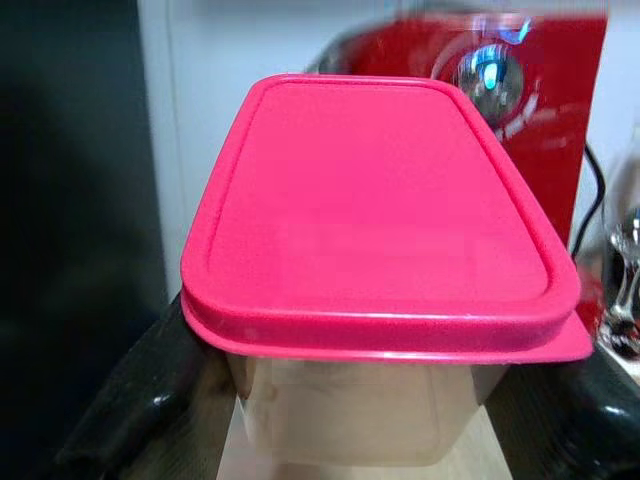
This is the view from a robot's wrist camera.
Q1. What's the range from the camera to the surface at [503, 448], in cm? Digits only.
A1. 8.0

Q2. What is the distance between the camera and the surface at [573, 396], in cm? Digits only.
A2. 5.8

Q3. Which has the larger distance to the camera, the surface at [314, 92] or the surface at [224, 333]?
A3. surface at [314, 92]

